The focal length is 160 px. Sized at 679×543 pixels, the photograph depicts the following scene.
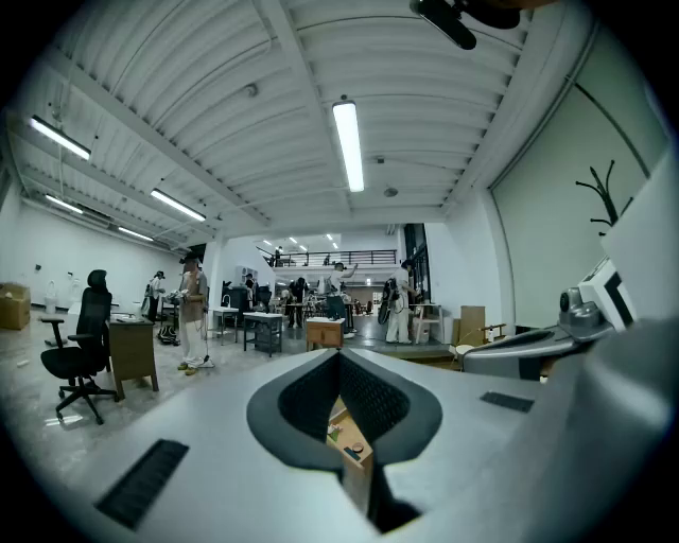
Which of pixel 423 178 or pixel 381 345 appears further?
pixel 381 345

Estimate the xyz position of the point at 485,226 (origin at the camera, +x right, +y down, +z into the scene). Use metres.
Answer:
(1.992, -0.610, 1.702)

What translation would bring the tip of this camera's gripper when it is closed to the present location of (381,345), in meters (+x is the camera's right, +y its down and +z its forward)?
(0.767, 1.297, 2.620)

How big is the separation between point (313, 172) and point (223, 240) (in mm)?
3254

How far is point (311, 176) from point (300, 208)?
97.4 cm

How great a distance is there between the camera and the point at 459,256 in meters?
2.450

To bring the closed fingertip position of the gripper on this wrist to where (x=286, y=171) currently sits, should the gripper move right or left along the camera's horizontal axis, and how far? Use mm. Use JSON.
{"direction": "left", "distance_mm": 758}

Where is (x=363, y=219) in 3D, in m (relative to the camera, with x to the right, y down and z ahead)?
(0.489, -1.041, 3.097)

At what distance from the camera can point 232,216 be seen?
3187 mm

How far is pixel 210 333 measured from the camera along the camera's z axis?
320.9cm

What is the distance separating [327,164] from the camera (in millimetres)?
1973

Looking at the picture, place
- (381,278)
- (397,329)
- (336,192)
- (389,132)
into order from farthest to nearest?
(381,278)
(397,329)
(336,192)
(389,132)

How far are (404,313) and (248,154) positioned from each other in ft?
11.400

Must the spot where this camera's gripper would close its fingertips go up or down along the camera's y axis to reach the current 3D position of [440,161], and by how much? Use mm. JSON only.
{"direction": "up", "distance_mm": 1556}

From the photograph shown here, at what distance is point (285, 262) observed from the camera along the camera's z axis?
5.596 m

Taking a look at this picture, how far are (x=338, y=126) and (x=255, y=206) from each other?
8.048 feet

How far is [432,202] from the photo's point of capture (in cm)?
270.3

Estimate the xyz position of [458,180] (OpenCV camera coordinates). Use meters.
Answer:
(1.917, -1.447, 2.021)

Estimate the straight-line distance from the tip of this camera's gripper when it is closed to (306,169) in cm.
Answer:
248.6

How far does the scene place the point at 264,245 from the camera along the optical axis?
5465 millimetres

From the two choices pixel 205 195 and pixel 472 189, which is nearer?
pixel 472 189

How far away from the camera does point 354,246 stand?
19.014 ft

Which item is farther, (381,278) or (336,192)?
(381,278)

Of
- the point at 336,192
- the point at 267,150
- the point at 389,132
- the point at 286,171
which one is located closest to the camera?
the point at 389,132

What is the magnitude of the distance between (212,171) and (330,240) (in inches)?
168.79

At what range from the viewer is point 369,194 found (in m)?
2.639

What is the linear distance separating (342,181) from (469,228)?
83.44 inches
